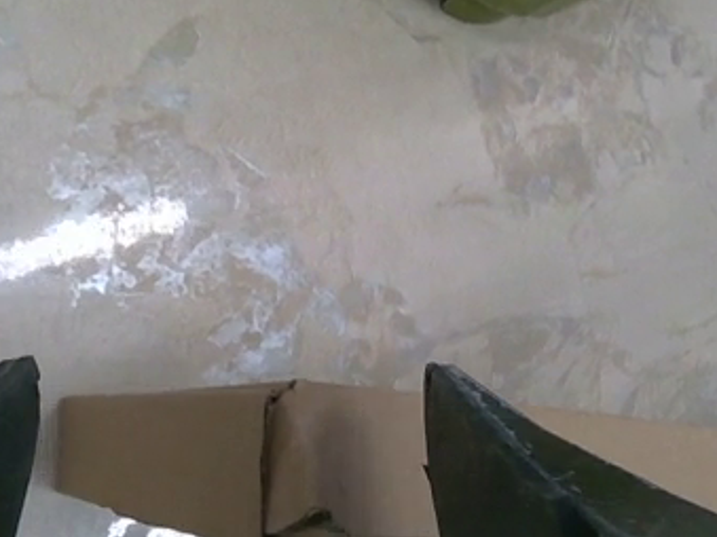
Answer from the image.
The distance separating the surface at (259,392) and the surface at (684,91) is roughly 42.4 centimeters.
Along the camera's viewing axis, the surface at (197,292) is 29.5 centimeters out.
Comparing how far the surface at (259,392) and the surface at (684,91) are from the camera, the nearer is the surface at (259,392).
